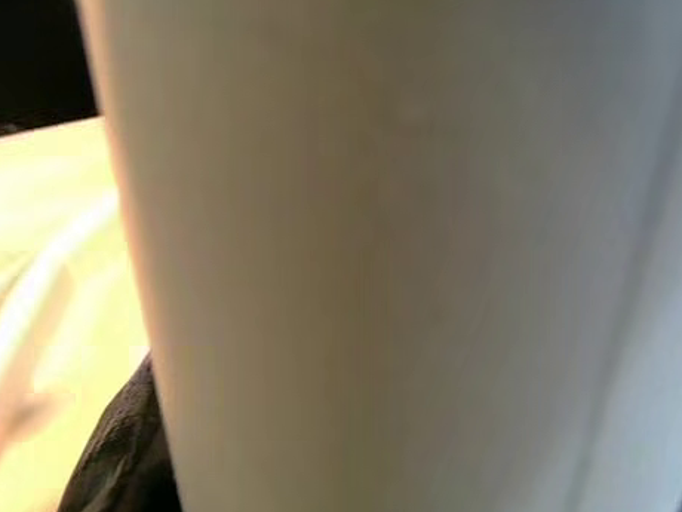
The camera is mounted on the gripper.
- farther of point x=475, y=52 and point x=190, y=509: point x=190, y=509
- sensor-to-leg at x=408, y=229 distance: 4.7 cm
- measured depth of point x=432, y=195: 4.6 cm
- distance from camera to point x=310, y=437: 5.7 cm
